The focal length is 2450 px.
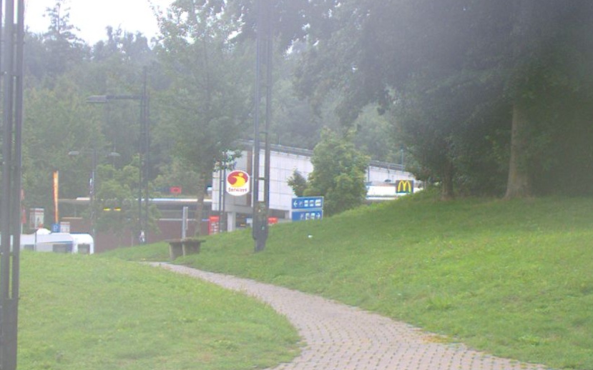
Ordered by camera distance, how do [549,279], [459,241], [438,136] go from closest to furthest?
[549,279]
[459,241]
[438,136]

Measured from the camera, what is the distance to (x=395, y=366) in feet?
78.2

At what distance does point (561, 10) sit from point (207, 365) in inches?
928

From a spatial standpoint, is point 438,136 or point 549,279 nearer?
point 549,279

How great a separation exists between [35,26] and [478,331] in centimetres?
682

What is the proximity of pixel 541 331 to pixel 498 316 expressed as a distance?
1.61 metres

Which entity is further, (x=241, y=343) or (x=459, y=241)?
(x=459, y=241)

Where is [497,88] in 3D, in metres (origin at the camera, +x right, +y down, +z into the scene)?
(4.06, -1.93, 49.87)

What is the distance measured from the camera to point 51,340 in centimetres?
2587

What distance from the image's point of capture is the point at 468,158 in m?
53.9

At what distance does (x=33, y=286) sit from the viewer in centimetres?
2864

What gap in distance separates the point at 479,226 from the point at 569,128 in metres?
7.37

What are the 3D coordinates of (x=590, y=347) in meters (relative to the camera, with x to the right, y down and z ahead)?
(3.06, 1.68, 25.62)

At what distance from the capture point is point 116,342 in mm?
25519

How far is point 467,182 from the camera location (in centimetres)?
5394

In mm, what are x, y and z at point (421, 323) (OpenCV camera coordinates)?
(1505, 1659, 29493)

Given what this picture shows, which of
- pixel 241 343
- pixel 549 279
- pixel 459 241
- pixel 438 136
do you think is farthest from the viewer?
pixel 438 136

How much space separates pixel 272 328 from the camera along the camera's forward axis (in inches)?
1047

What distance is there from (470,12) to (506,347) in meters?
29.5

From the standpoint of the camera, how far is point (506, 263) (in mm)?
33980

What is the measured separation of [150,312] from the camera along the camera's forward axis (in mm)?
26958

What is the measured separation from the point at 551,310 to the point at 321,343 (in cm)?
369
